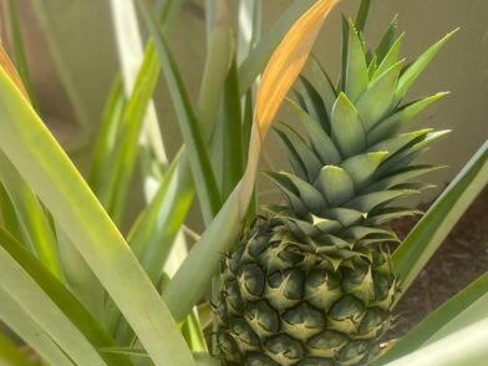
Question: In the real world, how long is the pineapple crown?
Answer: The real-world length of the pineapple crown comes to approximately 14.3 cm.

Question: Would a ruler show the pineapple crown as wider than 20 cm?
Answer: No.

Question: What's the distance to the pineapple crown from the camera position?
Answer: By my estimate, the pineapple crown is 63.3 cm from the camera.

